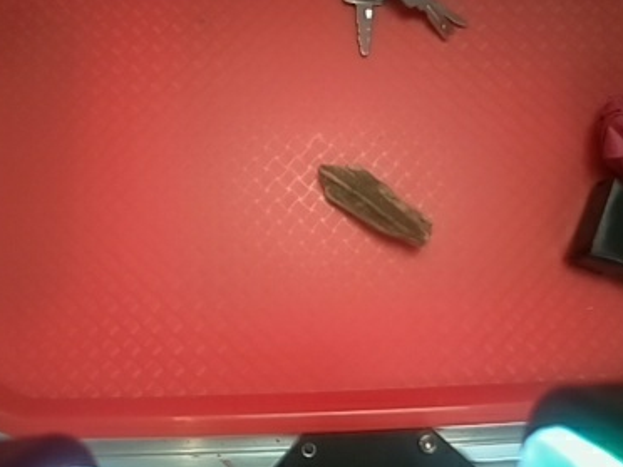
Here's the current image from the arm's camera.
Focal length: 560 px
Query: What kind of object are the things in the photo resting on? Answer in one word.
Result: Tray
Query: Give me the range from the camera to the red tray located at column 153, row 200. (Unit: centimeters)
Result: 30.2
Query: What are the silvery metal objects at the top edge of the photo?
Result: They look like metal keys.
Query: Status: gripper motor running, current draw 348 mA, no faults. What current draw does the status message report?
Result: 348 mA
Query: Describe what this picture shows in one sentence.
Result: A red textured tray holds a brown, bark-like piece near the middle, with some keys at the top edge and a dark boxy object and something red at the right edge.
